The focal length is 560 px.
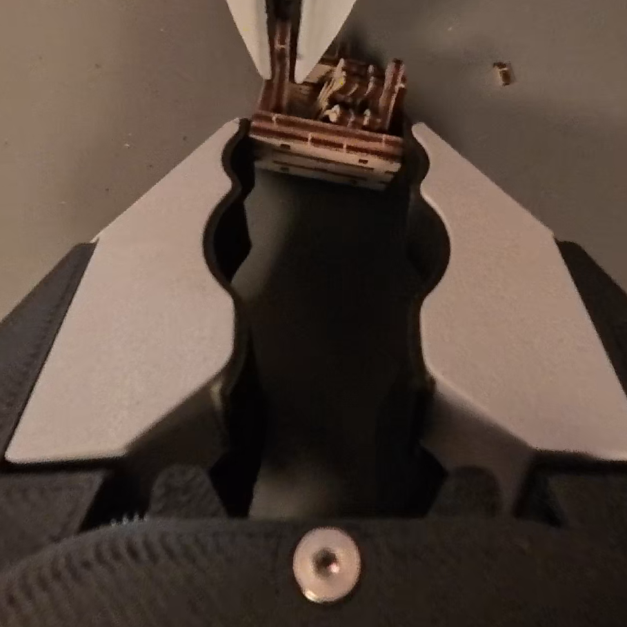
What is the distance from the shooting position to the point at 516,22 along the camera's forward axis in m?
0.16

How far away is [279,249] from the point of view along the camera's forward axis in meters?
0.15

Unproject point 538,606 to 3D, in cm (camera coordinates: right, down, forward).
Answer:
(1.9, 2.4, 5.4)

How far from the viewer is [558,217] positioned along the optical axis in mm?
153

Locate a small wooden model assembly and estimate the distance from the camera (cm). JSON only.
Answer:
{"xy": [326, 150], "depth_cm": 11.9}

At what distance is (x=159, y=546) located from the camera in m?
0.06

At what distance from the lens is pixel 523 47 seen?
6.14 inches

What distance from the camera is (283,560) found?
2.25 inches

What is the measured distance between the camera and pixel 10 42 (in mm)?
143

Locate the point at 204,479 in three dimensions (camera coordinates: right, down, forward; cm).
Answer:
(-1.1, 1.6, 6.6)

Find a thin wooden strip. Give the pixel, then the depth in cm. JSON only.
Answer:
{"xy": [281, 47], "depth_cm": 12.1}

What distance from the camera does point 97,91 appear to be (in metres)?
0.14
